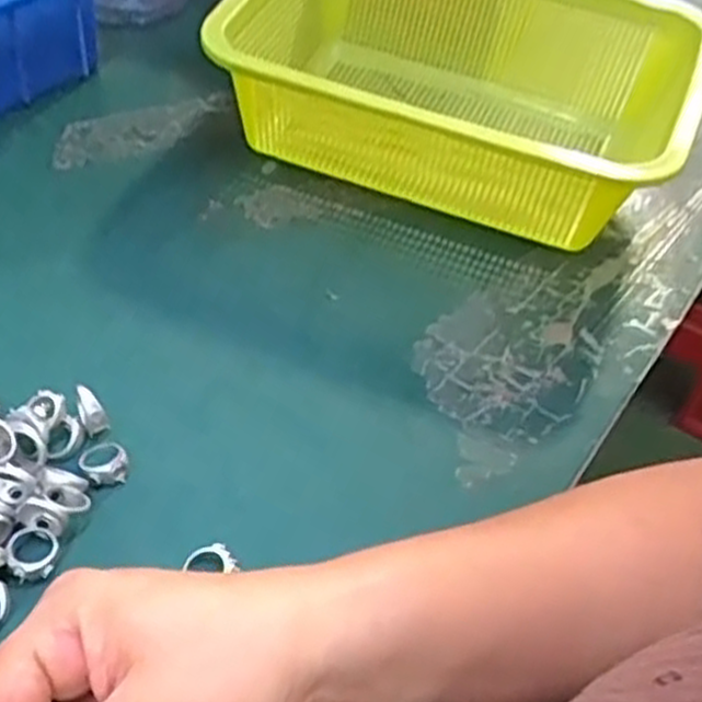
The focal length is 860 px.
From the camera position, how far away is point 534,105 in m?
0.62

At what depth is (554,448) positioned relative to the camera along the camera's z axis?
1.386 ft

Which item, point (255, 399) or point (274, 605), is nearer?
point (274, 605)

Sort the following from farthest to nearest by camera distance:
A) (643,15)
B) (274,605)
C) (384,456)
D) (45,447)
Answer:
(643,15)
(384,456)
(45,447)
(274,605)

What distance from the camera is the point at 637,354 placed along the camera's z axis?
18.91 inches

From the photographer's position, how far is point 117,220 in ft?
1.63

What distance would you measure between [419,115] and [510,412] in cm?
15.8

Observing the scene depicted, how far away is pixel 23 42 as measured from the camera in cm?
53.3

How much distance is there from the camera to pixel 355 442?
41.4cm

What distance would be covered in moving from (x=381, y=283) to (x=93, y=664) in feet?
1.01

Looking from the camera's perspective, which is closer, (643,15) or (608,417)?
(608,417)

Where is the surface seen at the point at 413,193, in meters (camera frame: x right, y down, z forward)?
(0.033, -0.086, 0.523)

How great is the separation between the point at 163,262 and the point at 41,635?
29.1 cm

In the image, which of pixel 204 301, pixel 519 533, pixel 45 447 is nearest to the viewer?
pixel 519 533

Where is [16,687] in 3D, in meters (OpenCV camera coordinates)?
(-0.090, 0.091, 0.214)

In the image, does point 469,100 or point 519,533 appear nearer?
point 519,533

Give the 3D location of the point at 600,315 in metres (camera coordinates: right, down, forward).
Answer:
(0.134, -0.015, 0.496)

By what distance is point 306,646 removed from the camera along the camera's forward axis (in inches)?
9.09

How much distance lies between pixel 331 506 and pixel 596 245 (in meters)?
0.24

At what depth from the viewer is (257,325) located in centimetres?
45.8

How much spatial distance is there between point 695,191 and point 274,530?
372 mm

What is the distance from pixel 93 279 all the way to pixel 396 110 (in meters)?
0.18

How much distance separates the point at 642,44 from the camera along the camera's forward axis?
59.8 cm
